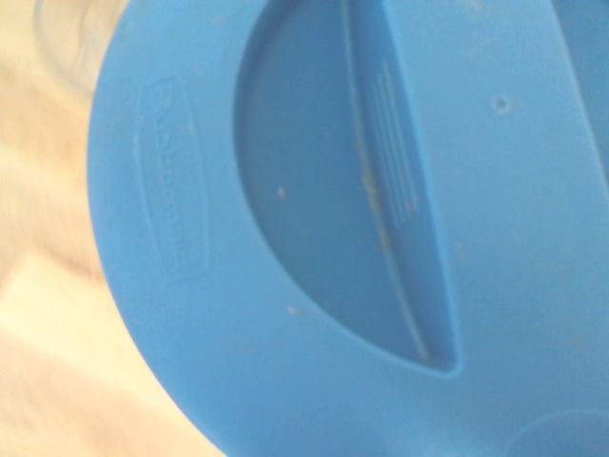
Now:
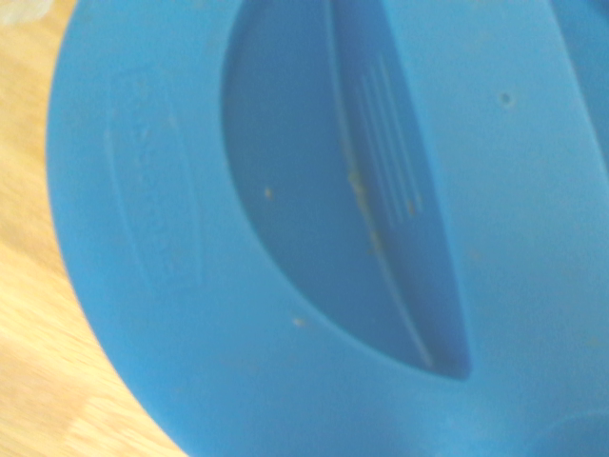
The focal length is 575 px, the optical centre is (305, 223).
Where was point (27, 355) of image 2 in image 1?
[187, 444]
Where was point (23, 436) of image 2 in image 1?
out of view
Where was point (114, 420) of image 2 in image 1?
out of view
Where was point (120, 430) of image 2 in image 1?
out of view
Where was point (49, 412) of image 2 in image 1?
out of view
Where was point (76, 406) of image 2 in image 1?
out of view
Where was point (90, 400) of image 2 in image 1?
out of view
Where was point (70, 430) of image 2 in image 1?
out of view
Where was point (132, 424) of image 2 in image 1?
out of view
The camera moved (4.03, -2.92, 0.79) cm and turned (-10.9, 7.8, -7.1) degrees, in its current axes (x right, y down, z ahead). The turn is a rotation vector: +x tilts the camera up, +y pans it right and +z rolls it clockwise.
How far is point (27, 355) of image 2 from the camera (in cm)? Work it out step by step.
In image 1: (187, 444)
Lens distortion: small
Corrected for the turn = (187, 444) rotated by (10.9, -7.8, 7.1) degrees = (91, 311)
Parallax in x = 91 - 27 = 64 px
Pixels from centre = 91 - 305 = -214 px
Depth = (focal length * move right - pixels from centre * move ahead) / parallax = (575 * 4.03 - (-214) * 0.79) / 64 = (2317.25 - (-169.06)) / 64 = 2486.31 / 64 = 38.8 cm
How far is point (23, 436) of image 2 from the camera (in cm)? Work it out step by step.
In image 1: out of view, so can't triangulate
Depth: about 40.9 cm
